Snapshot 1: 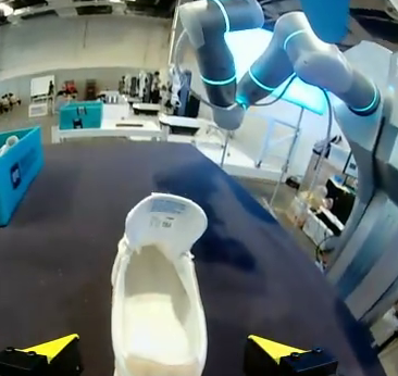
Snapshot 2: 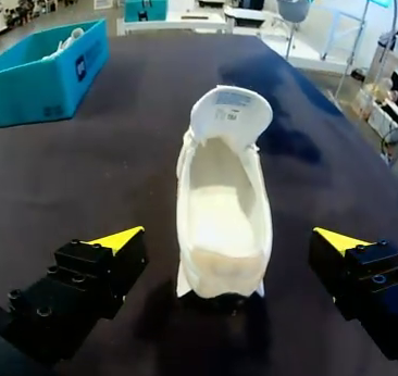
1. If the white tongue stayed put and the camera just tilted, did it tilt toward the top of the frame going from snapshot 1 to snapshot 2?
no
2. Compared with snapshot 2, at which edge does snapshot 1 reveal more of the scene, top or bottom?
top
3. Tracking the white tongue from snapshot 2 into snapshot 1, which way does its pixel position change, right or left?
left
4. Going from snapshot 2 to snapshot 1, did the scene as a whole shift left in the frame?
yes
